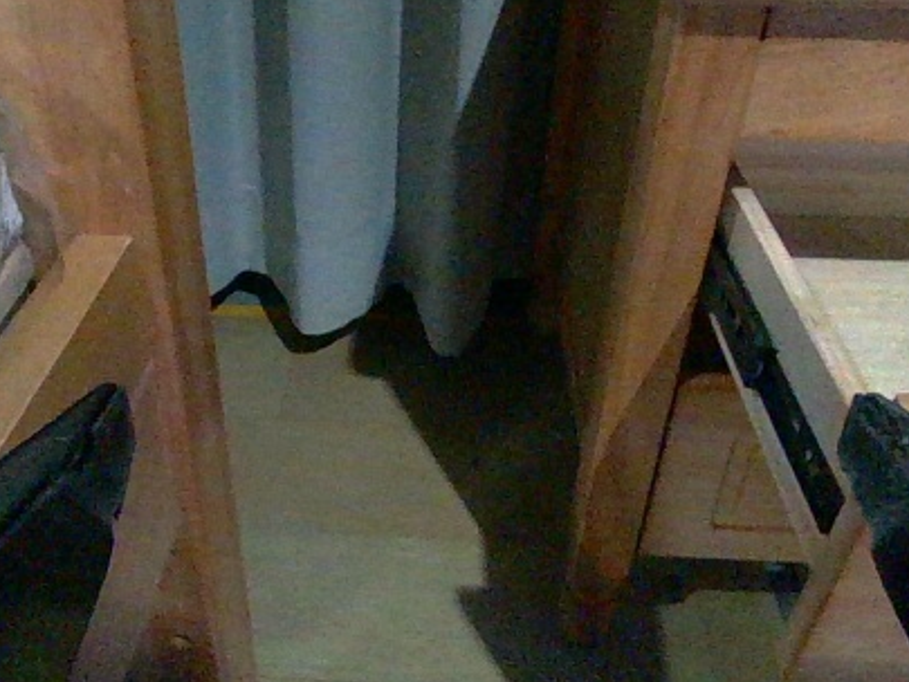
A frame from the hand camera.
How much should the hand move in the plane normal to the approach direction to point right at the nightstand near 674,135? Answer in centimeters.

11.5 centimeters to the right; 9.5 centimeters down

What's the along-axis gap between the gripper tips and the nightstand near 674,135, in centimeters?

29.9 centimeters

